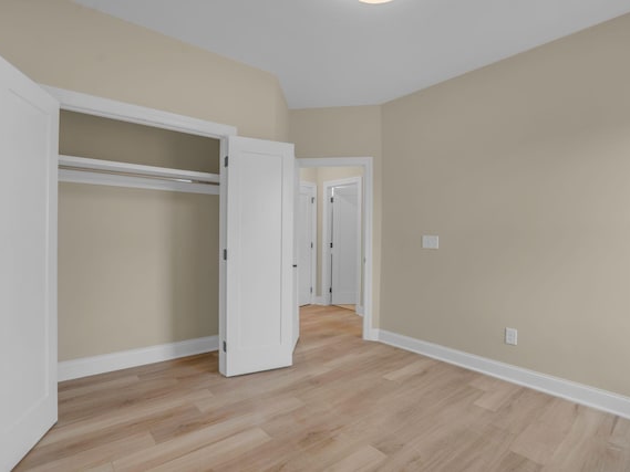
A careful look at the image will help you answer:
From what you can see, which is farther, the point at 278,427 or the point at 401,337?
the point at 401,337

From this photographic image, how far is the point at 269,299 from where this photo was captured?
3.00m

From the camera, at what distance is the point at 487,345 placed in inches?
120

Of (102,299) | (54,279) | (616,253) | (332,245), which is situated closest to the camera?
(54,279)

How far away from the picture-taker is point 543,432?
2.13 m

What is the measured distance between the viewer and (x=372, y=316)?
3.95m

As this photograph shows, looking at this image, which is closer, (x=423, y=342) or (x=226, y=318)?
(x=226, y=318)

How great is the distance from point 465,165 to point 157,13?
2832 millimetres

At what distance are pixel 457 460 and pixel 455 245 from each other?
6.32 feet

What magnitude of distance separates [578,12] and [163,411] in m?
3.93

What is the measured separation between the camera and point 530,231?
280 centimetres

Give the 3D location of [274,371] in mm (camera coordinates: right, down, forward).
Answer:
(-365, 1207, 2963)

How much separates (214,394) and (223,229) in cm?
130

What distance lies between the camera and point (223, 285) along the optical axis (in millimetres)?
2863

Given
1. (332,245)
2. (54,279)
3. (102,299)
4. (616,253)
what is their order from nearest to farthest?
(54,279) → (616,253) → (102,299) → (332,245)

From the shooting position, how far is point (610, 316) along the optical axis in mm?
2444

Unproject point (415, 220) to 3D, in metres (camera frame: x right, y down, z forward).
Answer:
(1.07, -0.16, 3.62)

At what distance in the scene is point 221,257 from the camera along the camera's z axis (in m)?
2.88

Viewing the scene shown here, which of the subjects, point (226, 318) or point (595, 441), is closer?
point (595, 441)

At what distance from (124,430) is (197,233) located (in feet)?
6.02

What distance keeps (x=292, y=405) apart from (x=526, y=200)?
2.46 metres

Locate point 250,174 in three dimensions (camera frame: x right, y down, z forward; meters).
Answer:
(-0.56, -0.53, 2.88)

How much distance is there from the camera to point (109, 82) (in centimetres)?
234
